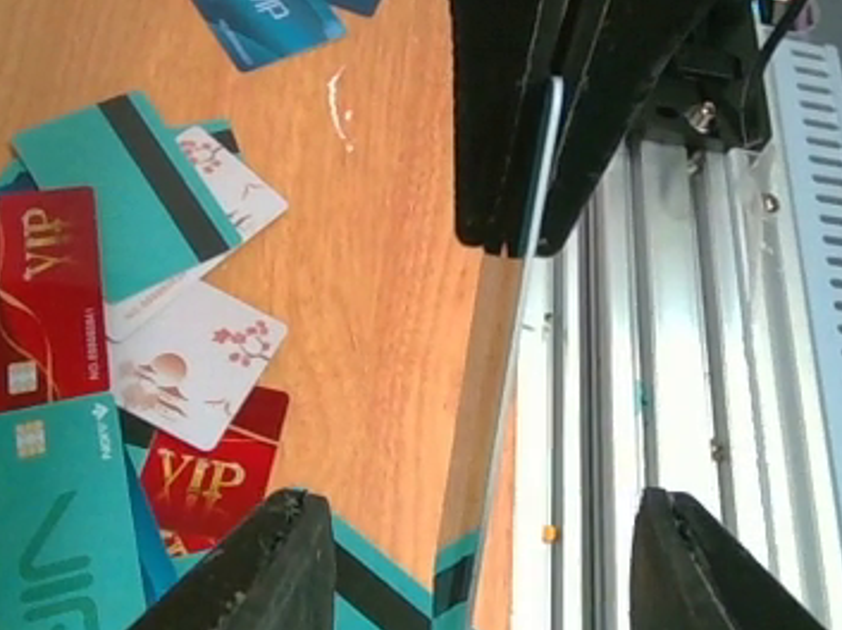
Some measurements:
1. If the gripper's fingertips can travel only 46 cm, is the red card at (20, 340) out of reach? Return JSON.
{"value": false}
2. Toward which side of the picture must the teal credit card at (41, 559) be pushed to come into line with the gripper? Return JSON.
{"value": "right"}
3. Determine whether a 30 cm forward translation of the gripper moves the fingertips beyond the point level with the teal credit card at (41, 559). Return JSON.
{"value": true}
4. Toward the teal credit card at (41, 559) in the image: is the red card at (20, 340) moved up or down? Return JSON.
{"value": "down"}
